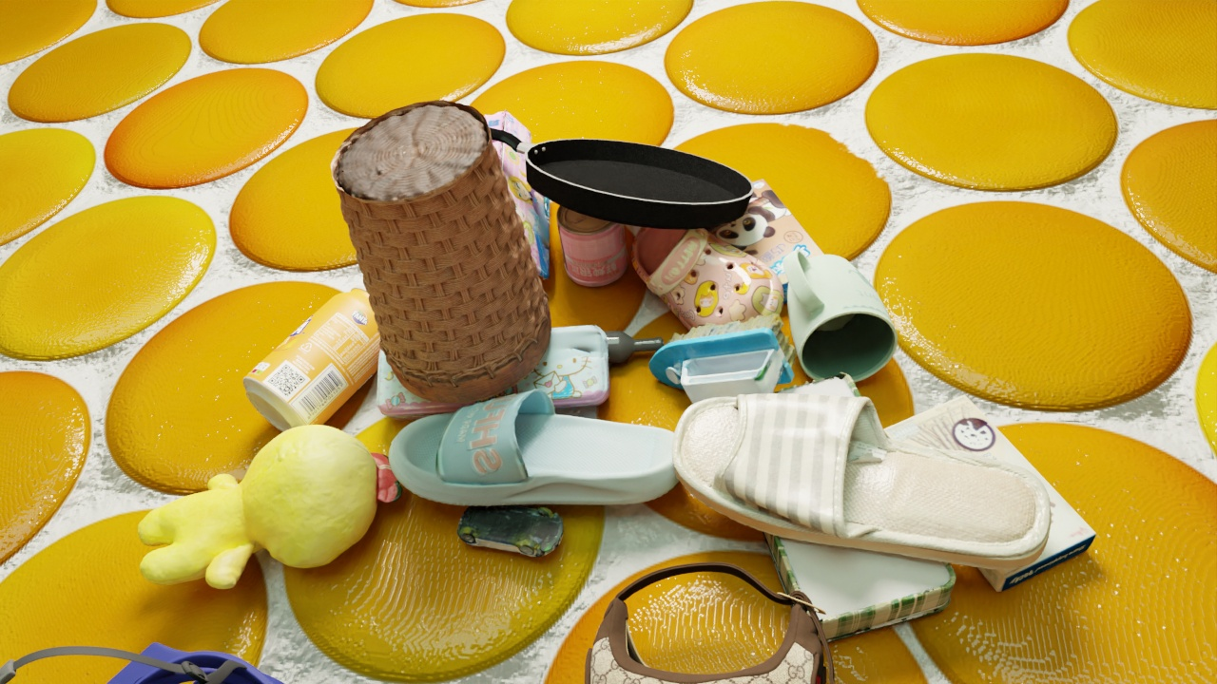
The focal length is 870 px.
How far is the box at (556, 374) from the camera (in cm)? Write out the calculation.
Edges: (376, 380), (609, 364)
True size parallel to the image plane ≈ 21.2 cm
Apparent size = √((609 − 376)² + (380 − 364)²) = 234 px
Distance = focal length × true size ÷ apparent size = 870 × 21.2 ÷ 234 = 78.8 cm
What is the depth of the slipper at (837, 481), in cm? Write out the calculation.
Edges: (673, 448), (1050, 505)
True size parallel to the image plane ≈ 27.9 cm
Apparent size = √((1050 − 673)² + (505 − 448)²) = 381 px
Distance = focal length × true size ÷ apparent size = 870 × 27.9 ÷ 381 = 63.7 cm
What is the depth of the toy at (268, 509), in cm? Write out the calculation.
Edges: (160, 584), (378, 454)
True size parallel to the image plane ≈ 20.8 cm
Apparent size = √((378 − 160)² + (584 − 454)²) = 254 px
Distance = focal length × true size ÷ apparent size = 870 × 20.8 ÷ 254 = 71.2 cm
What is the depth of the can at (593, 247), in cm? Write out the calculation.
Edges: (590, 216), (590, 287)
True size parallel to the image plane ≈ 7.2 cm
Apparent size = 287 − 216 = 71 px
Distance = focal length × true size ÷ apparent size = 870 × 7.2 ÷ 71 = 88.2 cm
